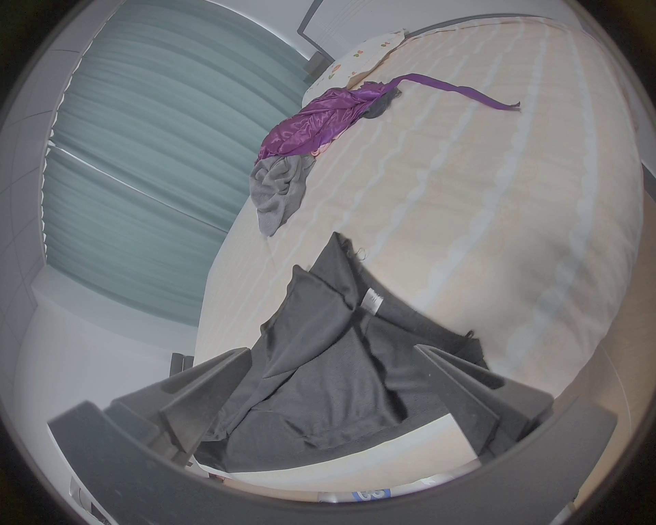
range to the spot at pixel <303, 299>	226 millimetres
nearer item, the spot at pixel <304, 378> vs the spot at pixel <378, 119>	The spot at pixel <304, 378>
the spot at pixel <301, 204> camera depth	378 millimetres
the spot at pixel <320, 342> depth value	175 millimetres
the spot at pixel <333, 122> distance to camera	370 millimetres
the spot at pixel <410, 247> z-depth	156 millimetres
